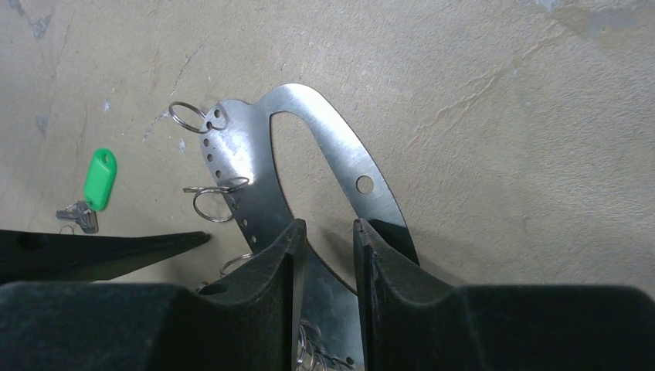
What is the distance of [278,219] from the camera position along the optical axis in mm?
172

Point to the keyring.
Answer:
(340, 147)

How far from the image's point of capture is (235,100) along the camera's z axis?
0.172 meters

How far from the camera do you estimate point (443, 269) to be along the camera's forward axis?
0.458 feet

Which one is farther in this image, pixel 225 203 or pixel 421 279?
pixel 225 203

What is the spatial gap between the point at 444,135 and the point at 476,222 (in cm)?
3.6

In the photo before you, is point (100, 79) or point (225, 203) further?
point (100, 79)

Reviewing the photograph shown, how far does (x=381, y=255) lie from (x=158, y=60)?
0.173 meters

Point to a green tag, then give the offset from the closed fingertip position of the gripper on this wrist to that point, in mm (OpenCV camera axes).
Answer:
(100, 178), offset (-158, -24, 77)

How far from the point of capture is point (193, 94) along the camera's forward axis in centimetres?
18.3

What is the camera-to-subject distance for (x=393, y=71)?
0.135m

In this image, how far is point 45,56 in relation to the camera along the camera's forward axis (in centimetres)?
23.7

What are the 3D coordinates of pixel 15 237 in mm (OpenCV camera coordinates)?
(-118, 17, 123)

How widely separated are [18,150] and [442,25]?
1.110ft

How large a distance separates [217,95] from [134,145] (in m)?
0.078

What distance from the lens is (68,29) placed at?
221 mm

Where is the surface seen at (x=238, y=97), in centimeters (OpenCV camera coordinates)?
(-4.9, -4.7, 17.0)

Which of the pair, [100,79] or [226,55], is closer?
[226,55]

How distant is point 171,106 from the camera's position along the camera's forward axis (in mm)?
191
